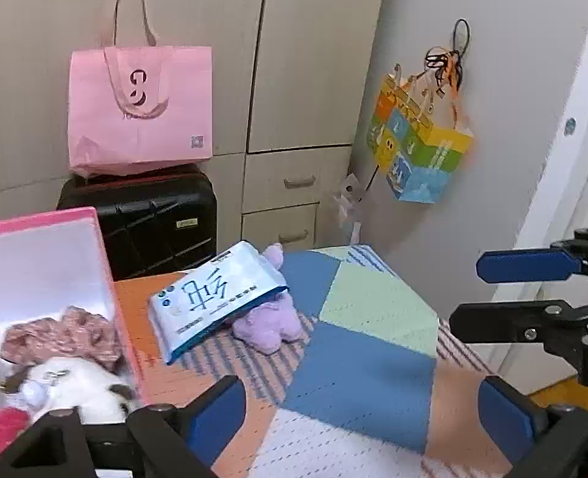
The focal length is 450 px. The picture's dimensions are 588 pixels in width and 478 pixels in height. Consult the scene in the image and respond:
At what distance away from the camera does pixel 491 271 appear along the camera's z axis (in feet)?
0.775

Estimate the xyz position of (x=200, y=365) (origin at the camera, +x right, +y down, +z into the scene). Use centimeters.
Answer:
(-8.5, 10.9, 38.5)

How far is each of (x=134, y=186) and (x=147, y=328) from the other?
0.589 meters

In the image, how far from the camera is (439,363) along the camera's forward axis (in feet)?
1.368

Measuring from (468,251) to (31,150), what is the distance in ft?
3.399

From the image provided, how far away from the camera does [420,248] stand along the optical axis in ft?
3.745

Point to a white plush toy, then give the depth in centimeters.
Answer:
[71, 385], 26.3 centimeters

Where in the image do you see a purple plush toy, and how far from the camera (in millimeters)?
(269, 324), 403 millimeters

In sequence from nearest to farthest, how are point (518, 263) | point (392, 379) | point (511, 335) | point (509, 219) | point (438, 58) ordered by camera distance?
point (511, 335) → point (518, 263) → point (392, 379) → point (509, 219) → point (438, 58)

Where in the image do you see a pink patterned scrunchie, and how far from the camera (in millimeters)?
[60,333], 317 millimeters

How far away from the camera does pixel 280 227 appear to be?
1.406 meters

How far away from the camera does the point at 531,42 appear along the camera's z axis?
29.12 inches

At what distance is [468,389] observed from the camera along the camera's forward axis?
0.389m

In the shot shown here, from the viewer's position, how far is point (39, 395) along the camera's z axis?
9.78 inches

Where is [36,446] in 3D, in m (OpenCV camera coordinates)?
(-0.056, 0.041, 0.077)

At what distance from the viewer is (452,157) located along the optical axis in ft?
3.036

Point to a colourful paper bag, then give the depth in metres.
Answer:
(416,144), 0.927 metres

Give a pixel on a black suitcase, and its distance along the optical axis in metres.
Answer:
(150,218), 0.916 metres

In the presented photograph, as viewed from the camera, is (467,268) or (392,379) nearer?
(392,379)

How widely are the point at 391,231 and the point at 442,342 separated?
2.732ft

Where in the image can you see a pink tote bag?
(139, 102)

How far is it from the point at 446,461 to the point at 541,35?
30.53 inches
